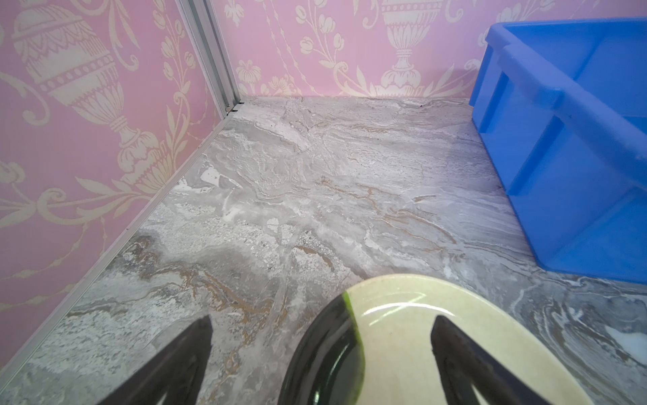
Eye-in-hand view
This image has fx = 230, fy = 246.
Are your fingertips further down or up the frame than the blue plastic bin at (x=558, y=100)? Down.
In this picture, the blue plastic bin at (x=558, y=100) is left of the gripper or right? Right.
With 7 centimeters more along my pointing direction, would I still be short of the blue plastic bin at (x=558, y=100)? Yes.
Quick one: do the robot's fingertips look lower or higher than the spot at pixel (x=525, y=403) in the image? Higher.
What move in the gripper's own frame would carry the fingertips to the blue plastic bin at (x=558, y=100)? Right 14.9 centimeters; up 7.6 centimeters; forward 9.1 centimeters.
